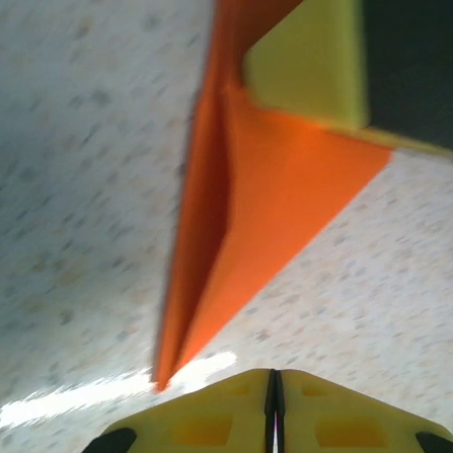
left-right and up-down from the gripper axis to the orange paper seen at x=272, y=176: left: 0.2 cm, up: 3.1 cm
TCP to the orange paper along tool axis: 6.5 cm
